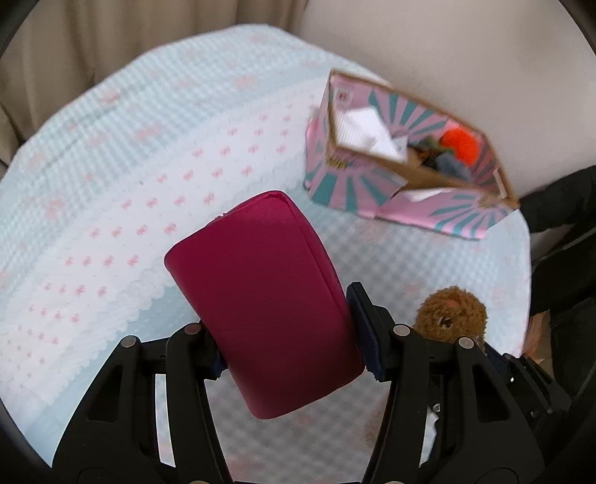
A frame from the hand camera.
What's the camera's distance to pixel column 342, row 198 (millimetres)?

270 mm

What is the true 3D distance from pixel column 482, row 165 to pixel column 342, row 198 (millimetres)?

300 mm

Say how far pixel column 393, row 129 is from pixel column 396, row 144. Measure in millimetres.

27 mm

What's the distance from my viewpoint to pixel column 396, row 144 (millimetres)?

346 mm

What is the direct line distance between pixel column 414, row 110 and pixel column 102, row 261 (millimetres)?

499 mm

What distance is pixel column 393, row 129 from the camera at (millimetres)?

340 mm

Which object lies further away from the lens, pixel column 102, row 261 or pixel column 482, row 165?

Pixel column 482, row 165

